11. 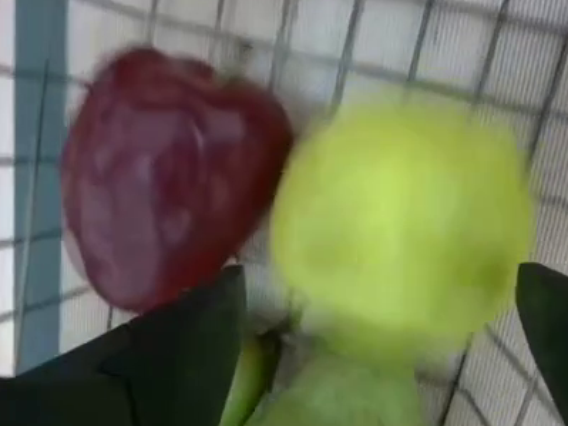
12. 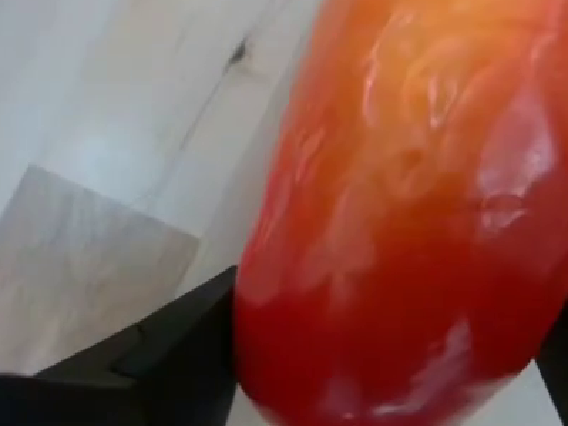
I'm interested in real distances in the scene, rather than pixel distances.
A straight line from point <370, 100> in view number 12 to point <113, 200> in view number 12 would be 77 millimetres long.
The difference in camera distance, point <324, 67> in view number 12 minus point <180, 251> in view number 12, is -46 millimetres.
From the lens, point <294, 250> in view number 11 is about 116 millimetres away.
